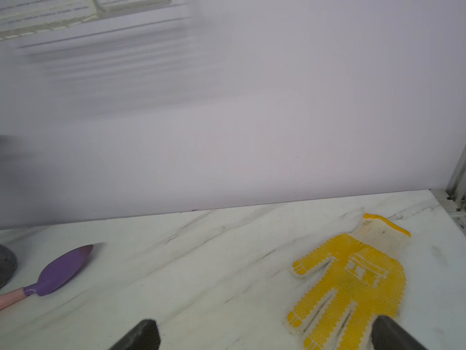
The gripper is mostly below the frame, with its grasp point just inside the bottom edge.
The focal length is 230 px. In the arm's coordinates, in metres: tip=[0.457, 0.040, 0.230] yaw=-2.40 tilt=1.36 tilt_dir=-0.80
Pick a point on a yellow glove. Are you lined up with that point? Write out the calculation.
Yellow glove: at (353, 283)
Going straight down, the gripper lands: below the picture
Offset right in the picture ≈ 0.100 m
Offset up in the picture ≈ 0.142 m
Picture right, in the arm's axes = (cos(yaw), sin(yaw)) = (cos(-2.40), sin(-2.40)) = (-0.737, -0.675)
Picture up, in the arm's axes = (-sin(yaw), cos(yaw)) = (0.675, -0.737)
Move = offset right × picture right + offset up × picture up = 0.100 × (-0.737, -0.675) + 0.142 × (0.675, -0.737) = (0.022, -0.172) m
Goal = tip + move = (0.457, 0.040) + (0.022, -0.172) = (0.479, -0.132) m
Distance to move = √(0.022² + (-0.172)²) = 0.173 m
Lined up (within 0.02 m)? 0.173 ≥ 0.02, so no
